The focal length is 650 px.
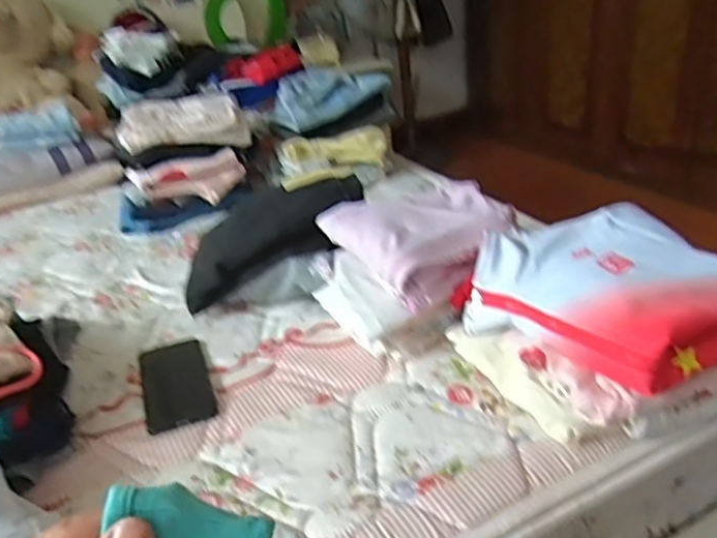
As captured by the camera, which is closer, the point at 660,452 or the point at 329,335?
the point at 660,452

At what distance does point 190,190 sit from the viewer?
1.171 metres

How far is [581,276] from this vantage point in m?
0.668

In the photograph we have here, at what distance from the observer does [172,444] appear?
0.667 metres

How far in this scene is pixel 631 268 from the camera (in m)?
0.674

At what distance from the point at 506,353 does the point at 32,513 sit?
0.482 meters

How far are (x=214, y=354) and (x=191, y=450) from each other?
0.162 meters

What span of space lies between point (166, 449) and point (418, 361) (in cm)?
29.8

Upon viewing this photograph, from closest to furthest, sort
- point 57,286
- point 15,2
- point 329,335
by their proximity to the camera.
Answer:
point 329,335, point 57,286, point 15,2

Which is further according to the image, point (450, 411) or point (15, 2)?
point (15, 2)

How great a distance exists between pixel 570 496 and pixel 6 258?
98.3 centimetres

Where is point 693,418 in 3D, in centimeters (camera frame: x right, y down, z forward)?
(34.2, 15.3, 67.4)

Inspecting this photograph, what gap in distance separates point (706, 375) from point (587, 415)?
0.449 feet

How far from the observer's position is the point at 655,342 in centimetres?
59.0

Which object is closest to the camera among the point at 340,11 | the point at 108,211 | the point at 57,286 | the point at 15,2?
the point at 57,286

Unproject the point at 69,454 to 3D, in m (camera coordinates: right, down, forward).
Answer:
(-0.298, 0.192, 0.656)

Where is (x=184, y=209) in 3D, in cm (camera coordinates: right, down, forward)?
(-32.0, -10.9, 117.6)

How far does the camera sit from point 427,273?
2.358ft

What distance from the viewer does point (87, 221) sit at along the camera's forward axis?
47.97 inches

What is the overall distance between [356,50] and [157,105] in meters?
1.717

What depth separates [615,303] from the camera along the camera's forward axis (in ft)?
2.068

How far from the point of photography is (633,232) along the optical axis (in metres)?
0.735
